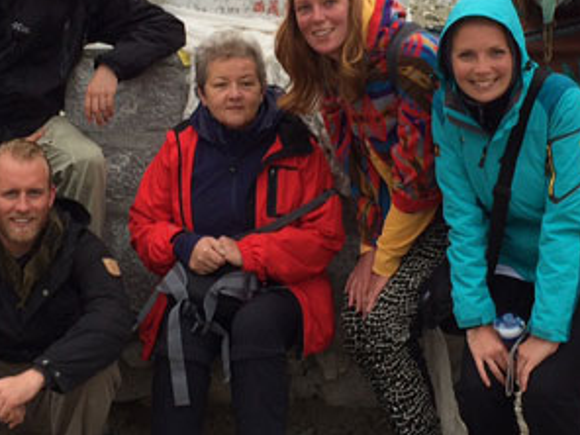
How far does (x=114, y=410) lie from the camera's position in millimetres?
4677

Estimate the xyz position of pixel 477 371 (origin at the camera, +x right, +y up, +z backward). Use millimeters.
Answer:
(633, -518, -3276)

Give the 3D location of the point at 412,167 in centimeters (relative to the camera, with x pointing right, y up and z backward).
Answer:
(46, 19, -355)

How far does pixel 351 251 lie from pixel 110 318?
1.21 meters

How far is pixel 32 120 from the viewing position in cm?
414

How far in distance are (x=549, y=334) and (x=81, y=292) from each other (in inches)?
66.5

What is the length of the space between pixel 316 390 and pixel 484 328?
136cm

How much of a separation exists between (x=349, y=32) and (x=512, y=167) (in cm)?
78

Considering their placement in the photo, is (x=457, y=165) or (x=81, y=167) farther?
(x=81, y=167)

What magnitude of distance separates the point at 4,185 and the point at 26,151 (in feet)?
0.47

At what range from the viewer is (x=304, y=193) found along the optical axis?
373 centimetres

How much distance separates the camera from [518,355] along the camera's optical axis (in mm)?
3213

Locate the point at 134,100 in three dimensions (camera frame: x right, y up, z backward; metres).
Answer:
(-0.72, 0.54, -4.42)

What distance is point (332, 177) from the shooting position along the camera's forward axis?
3815 millimetres

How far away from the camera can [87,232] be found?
12.2 ft

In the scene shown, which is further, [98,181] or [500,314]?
[98,181]

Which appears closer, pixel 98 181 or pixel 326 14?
pixel 326 14

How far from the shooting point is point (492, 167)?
128 inches

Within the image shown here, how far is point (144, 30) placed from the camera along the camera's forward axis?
14.0 ft

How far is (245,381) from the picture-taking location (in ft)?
11.5

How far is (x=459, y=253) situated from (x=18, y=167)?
61.8 inches
